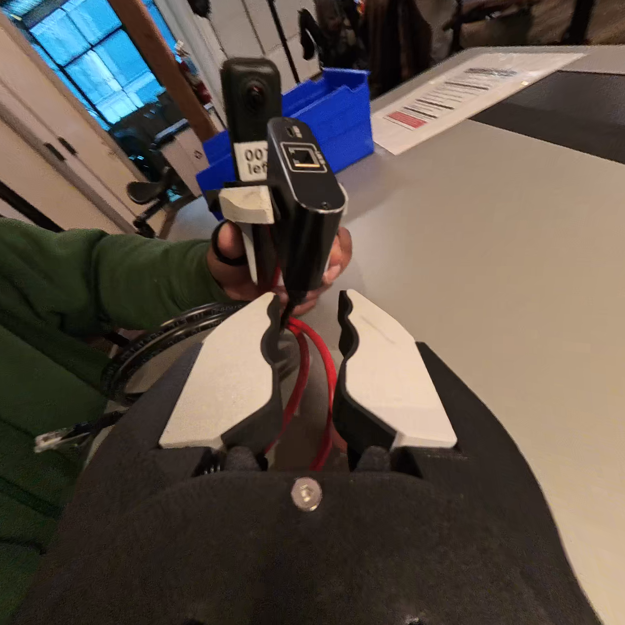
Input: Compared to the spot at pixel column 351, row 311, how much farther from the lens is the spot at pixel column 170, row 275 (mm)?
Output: The difference in camera distance, the spot at pixel column 170, row 275 minus the spot at pixel column 351, row 311, is 189 mm.
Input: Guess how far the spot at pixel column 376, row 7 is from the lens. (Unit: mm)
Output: The z-distance from the camera to the spot at pixel column 376, row 7 is 1565 mm.
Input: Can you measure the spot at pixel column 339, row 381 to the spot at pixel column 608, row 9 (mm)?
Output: The direct distance between the spot at pixel column 339, row 381 and the spot at pixel column 608, row 9 works out to 4449 mm.
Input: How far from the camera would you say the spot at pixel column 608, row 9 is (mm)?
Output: From where the picture was taken, the spot at pixel column 608, row 9 is about 2359 mm away.
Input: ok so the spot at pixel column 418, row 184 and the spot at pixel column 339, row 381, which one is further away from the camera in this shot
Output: From the camera's viewpoint, the farther of the spot at pixel column 418, row 184 and the spot at pixel column 339, row 381 is the spot at pixel column 418, row 184.
